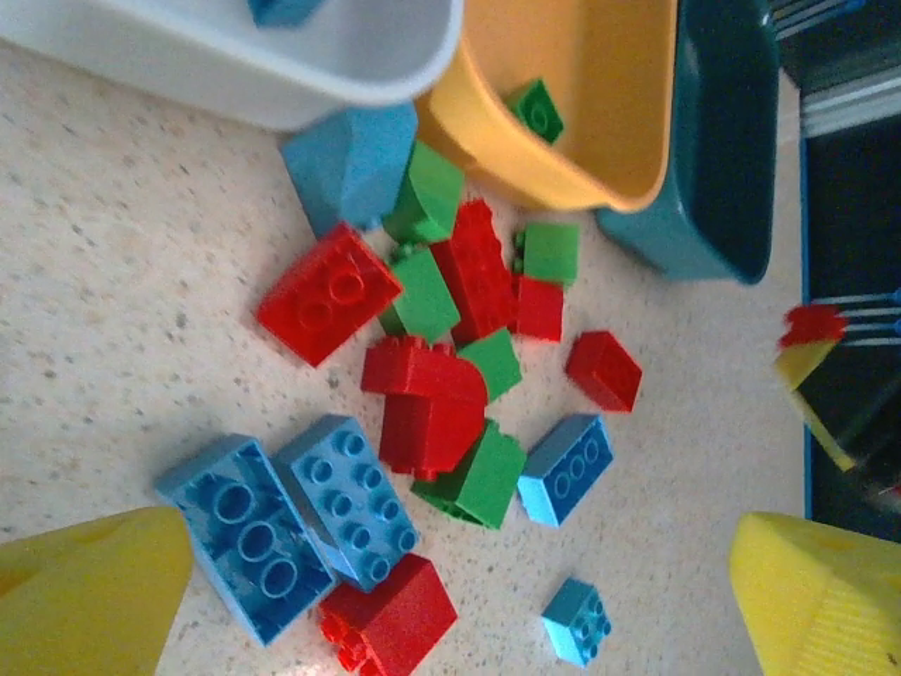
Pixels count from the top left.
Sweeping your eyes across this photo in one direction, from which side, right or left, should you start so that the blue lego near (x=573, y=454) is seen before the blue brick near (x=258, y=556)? right
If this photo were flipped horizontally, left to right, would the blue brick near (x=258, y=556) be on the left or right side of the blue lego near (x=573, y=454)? right
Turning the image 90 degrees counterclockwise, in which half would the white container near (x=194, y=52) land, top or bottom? bottom
